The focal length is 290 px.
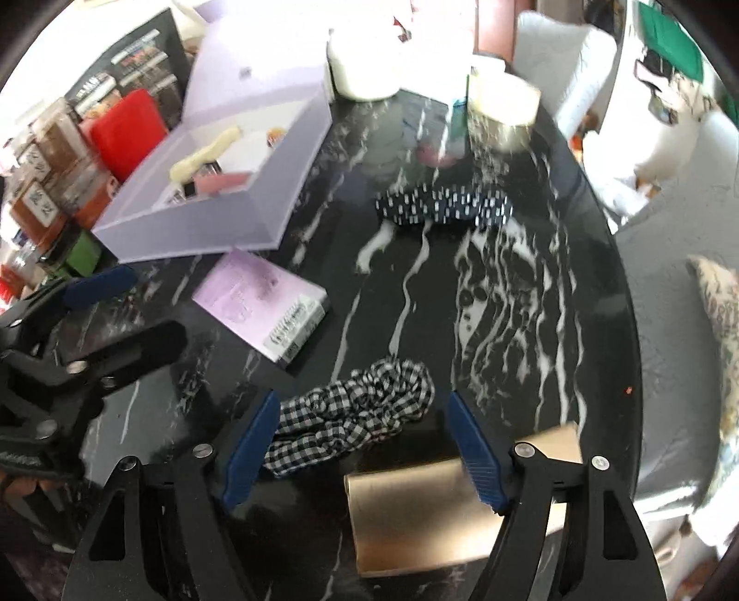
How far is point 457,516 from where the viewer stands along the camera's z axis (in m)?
0.084

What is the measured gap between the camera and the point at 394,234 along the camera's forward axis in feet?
0.646

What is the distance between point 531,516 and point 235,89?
1.498ft

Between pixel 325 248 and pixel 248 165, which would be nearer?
pixel 325 248

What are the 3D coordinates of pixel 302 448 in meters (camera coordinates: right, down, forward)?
(-0.031, 0.067, 0.131)

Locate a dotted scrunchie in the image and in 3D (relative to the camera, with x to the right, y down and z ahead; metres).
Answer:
[444, 206], at (0.055, -0.075, 0.180)

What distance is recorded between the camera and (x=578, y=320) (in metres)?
0.150

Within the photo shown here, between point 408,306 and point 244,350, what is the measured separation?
0.348ft

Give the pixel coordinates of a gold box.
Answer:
(416, 518)

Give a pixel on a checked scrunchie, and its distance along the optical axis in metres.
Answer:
[356,414], 0.138 metres

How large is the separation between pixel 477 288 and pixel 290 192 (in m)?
0.164

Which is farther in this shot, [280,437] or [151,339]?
[280,437]

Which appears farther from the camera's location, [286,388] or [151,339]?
[286,388]

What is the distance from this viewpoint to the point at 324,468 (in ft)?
0.435

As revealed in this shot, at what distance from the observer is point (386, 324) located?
0.544 feet

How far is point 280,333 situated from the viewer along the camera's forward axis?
0.154m

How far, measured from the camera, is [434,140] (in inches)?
10.03

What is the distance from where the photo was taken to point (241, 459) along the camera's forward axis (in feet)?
0.232

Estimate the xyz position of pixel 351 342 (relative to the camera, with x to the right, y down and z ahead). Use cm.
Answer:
(-0.7, 1.5, 16.3)

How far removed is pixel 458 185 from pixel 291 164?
0.468ft
